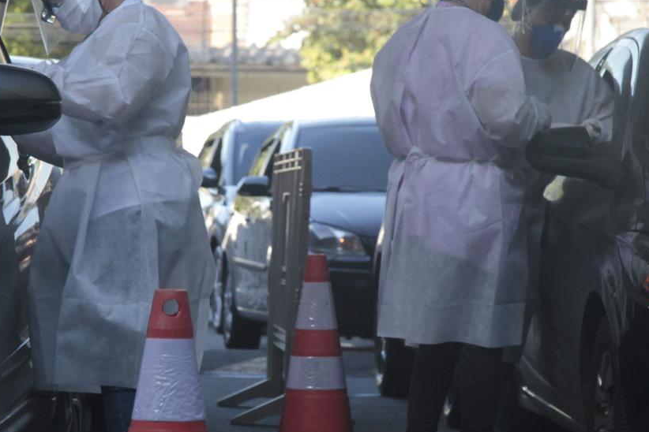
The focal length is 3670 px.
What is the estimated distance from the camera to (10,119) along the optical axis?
9.45 m

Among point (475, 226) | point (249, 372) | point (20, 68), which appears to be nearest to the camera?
point (20, 68)

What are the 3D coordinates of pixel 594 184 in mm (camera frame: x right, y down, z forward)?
(933, -110, 12676)

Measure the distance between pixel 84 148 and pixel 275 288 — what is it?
724 centimetres

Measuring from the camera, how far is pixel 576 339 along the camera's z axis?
12.3m

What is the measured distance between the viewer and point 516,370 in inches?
568

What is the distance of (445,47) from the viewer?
12.5m

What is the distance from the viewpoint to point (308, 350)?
13.4 m

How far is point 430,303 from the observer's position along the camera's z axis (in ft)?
41.4

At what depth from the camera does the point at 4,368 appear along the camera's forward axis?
34.4 ft

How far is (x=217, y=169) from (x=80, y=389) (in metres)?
20.7

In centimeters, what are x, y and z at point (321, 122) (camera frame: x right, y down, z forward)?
(-2, -61, 2394)

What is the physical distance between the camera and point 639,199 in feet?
38.1

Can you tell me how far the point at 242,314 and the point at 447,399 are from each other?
25.3 feet

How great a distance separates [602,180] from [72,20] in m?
2.22

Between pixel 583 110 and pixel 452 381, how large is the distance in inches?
66.1

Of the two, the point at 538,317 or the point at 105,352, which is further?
the point at 538,317

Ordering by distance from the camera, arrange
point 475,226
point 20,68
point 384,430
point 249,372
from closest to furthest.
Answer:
point 20,68, point 475,226, point 384,430, point 249,372

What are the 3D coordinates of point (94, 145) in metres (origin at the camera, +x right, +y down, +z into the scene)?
(-0.66, -0.20, 10.52)

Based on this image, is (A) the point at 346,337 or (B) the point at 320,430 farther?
(A) the point at 346,337

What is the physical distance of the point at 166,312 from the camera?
25.7 ft

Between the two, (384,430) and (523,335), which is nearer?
(523,335)

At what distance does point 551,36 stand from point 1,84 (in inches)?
184
